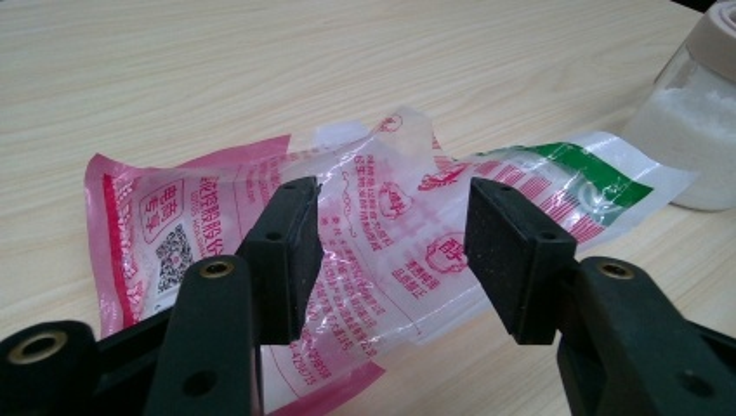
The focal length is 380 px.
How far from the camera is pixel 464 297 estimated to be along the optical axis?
129mm

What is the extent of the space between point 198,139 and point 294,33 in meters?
0.162

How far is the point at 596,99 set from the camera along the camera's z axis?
0.307 m

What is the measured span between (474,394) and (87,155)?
25.8 centimetres

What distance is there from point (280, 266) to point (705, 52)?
0.237m

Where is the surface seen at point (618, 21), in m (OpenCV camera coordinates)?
(0.278, -0.207, 0.414)

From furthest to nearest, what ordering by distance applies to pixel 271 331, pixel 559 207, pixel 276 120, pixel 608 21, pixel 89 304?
pixel 608 21 → pixel 276 120 → pixel 89 304 → pixel 559 207 → pixel 271 331

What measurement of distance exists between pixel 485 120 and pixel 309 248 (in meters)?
0.223

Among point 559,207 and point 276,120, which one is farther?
point 276,120

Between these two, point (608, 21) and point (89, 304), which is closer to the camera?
point (89, 304)

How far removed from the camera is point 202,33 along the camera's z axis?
343 millimetres

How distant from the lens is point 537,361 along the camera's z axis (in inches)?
6.53

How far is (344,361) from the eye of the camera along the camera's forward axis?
0.112m

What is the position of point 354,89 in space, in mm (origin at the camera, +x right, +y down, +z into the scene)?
(-10, -94, 297)

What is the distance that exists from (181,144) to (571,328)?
0.802 feet

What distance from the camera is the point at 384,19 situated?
15.06 inches

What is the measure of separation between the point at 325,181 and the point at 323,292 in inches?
2.00

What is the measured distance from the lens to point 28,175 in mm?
219

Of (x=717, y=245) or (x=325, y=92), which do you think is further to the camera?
(x=325, y=92)

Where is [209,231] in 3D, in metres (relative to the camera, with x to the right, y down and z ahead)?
(-0.060, 0.009, 0.141)

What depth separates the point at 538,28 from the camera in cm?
39.1

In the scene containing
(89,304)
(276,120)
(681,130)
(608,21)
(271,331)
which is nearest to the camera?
(271,331)

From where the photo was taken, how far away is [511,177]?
5.88 inches
